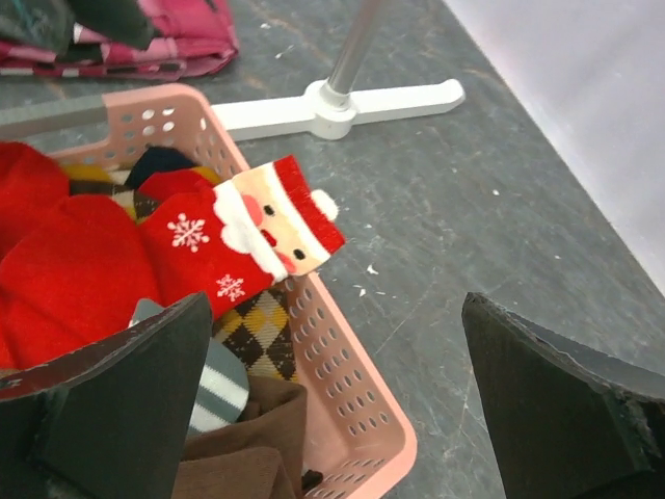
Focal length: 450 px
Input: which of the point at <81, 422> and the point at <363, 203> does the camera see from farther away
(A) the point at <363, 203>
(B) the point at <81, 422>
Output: (A) the point at <363, 203>
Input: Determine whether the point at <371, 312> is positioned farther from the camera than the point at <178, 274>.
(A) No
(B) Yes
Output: (B) Yes
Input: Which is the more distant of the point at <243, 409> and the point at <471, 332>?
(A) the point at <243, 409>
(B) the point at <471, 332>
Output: (A) the point at <243, 409>
